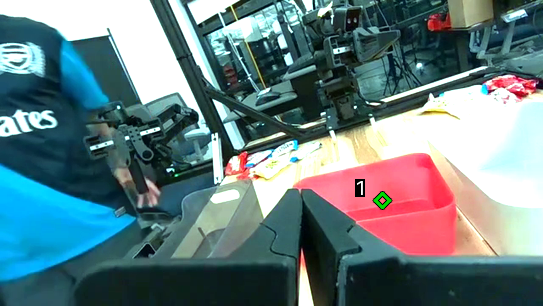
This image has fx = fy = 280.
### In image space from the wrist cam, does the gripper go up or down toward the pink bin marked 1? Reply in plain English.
To aim directly at the pink bin marked 1, the end effector must shift, in its own camera frame, down.

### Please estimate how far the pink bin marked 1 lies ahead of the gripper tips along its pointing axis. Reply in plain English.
In the gripper's forward direction, the gap from the tips to the pink bin marked 1 measures 25 centimeters.

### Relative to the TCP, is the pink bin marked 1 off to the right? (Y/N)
Y.

